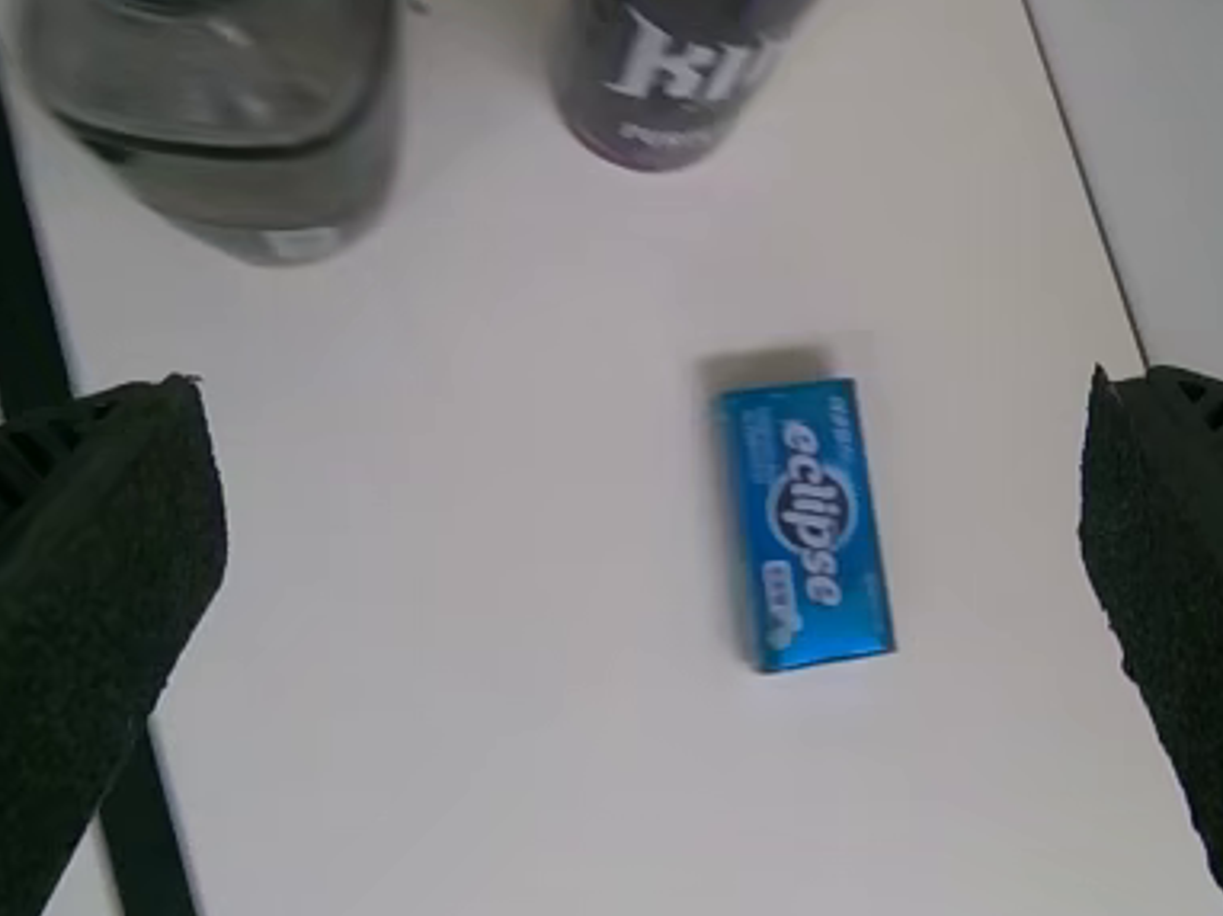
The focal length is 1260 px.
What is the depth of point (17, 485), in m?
0.10
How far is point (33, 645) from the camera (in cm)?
8.3
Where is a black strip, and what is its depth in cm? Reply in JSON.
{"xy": [17, 315], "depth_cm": 32.9}
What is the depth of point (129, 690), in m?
0.10
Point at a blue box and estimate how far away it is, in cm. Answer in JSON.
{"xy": [798, 491], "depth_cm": 34.5}
